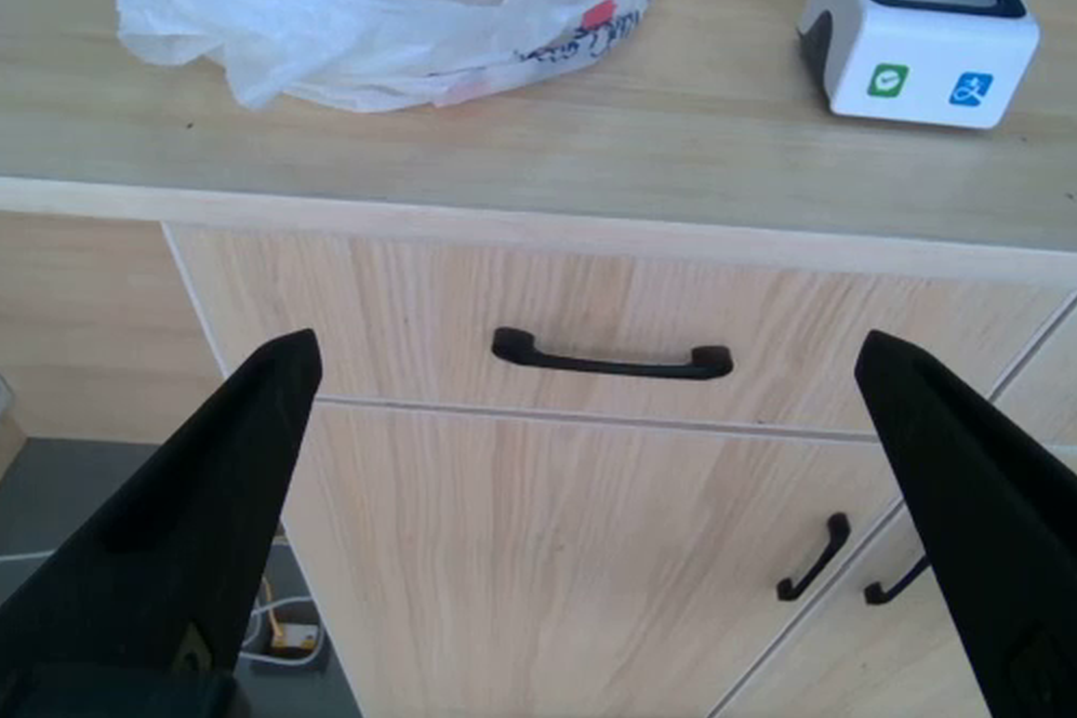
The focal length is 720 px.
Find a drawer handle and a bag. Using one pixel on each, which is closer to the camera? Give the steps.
Drawer handle: at (511, 347), depth ≈ 39.1 cm
Bag: at (362, 46), depth ≈ 31.4 cm
Comparison: 31.4 < 39.1
Answer: bag
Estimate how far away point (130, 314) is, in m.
1.085
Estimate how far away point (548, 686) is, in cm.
84.4
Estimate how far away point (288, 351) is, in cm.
11.7
